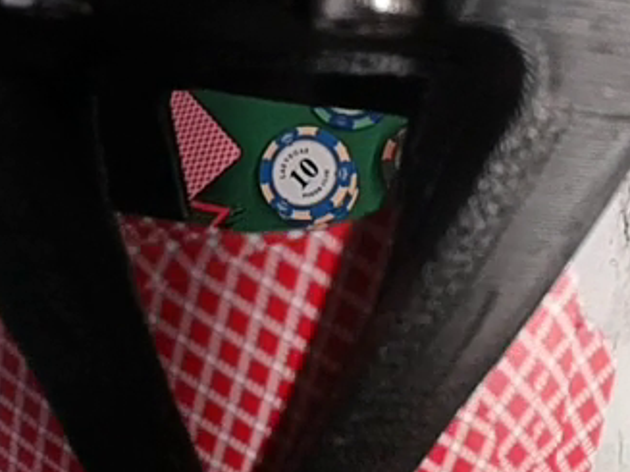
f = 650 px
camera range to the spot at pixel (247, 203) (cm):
28.7
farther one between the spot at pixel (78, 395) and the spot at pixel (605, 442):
spot at pixel (605, 442)
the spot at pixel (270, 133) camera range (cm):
28.8
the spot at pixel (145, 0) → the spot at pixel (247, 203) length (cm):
25.6
